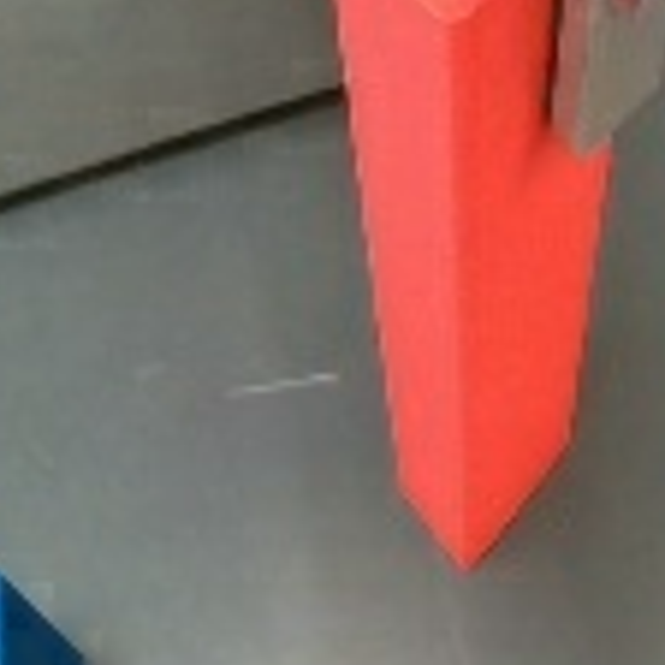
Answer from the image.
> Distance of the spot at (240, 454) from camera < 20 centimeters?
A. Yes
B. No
B
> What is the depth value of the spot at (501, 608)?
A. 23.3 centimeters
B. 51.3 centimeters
A
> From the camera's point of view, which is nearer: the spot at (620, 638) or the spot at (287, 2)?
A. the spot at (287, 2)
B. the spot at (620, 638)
B
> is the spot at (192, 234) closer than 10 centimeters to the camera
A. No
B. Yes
A
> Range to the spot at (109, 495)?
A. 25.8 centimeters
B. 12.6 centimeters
A
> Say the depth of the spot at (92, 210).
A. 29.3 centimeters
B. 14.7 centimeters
A
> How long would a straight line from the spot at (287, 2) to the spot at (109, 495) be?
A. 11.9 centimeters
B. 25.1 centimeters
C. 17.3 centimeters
A
